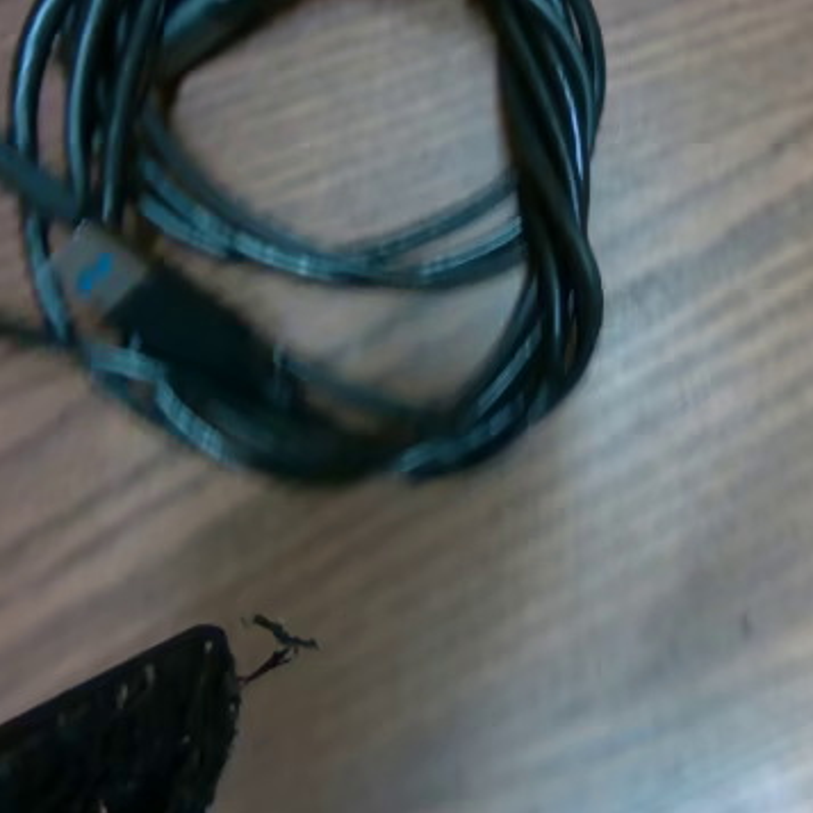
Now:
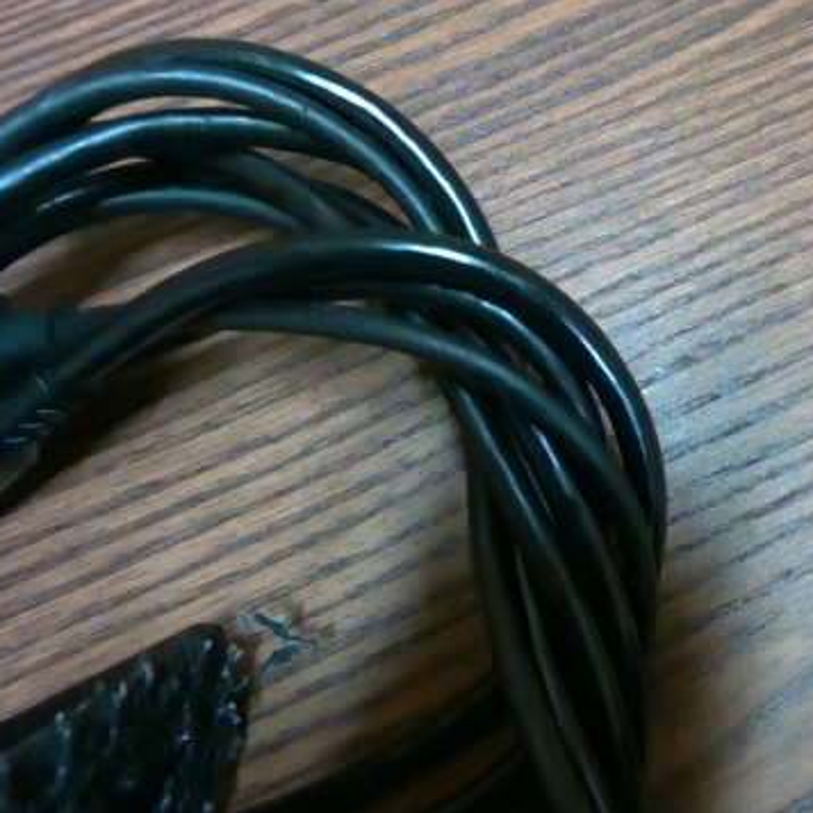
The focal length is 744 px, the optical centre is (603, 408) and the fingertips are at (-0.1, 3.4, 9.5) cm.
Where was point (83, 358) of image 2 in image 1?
out of view
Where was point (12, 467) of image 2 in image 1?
[228, 24]
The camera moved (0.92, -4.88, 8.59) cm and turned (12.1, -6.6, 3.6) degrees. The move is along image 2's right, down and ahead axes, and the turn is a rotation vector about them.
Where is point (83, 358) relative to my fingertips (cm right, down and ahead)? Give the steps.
In image 1: out of view, so can't triangulate
Depth ≈ 8.2 cm
Right of the camera = (x − centre x) × depth / focal length = (83 − 603) × 8.2 / 744 = -5.7 cm
Down from the camera = (y − centre y) × depth / focal length = (358 − 408) × 8.2 / 744 = -0.6 cm
Offset = (right, down, depth) − fingertips = (-5.7, -0.6, 8.2) − (-0.1, 3.4, 9.5) = (-5.6, -4.0, -1.3) cm
Between the fingers? no
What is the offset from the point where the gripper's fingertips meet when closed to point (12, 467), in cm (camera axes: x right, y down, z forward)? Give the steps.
In image 1: (228, 24)
Lens distortion: small
With the camera's turn undone = (228, 24) rotated by (-12.1, 6.6, -3.6) degrees = (338, 237)
Disparity in x = 338 − 12 = 326 px
Pixels from centre = 338 − 603 = -265 px
Depth = (focal length × move right − pixels from centre × move ahead) / disparity = (744 × 0.92 − (-265) × 8.59) / 326 = (684.48 − (-2276.35)) / 326 = 2960.83 / 326 = 9.1 cm
Right of the camera = (x − centre x) × depth / focal length = (12 − 603) × 9.1 / 744 = -7.2 cm
Down from the camera = (y − centre y) × depth / focal length = (467 − 408) × 9.1 / 744 = 0.7 cm
Offset = (right, down, depth) − fingertips = (-7.2, 0.7, 9.1) − (-0.1, 3.4, 9.5) = (-7.1, -2.7, -0.4) cm
Between the fingers? no
